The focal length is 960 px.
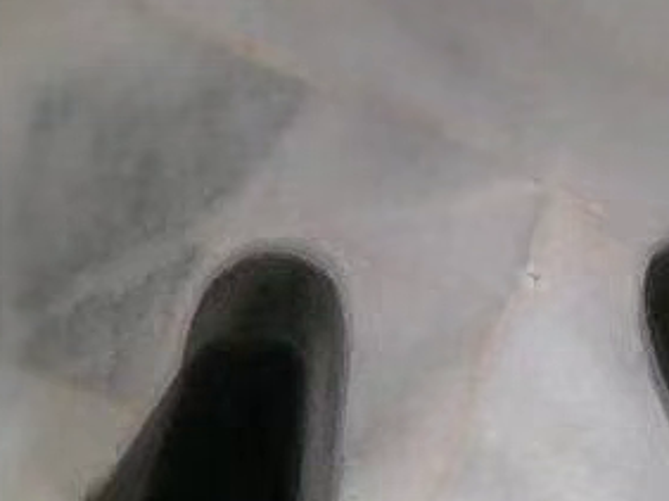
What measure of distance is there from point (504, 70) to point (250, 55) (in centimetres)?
17.2

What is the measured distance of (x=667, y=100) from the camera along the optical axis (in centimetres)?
63.1

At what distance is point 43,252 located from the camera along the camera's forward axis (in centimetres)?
65.4

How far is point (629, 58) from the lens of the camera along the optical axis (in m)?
0.633

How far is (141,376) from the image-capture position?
0.649 metres

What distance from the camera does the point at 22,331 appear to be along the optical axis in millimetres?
653

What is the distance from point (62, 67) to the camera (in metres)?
0.657

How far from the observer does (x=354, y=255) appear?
2.109 ft

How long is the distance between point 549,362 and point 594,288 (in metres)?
0.057

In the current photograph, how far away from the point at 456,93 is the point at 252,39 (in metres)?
0.143

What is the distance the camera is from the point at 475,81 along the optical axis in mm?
640

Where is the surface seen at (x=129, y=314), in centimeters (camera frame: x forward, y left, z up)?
(65.1, 13.6, -4.3)

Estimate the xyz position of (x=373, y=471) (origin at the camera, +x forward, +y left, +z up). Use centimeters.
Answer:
(63.7, -2.7, -14.6)

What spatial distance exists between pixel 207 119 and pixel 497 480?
30.8 centimetres

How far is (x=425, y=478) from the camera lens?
2.084 ft

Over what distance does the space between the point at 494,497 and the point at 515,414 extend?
2.21 inches

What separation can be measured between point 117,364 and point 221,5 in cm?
25.1

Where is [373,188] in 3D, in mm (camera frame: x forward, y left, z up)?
(643, -27, 41)
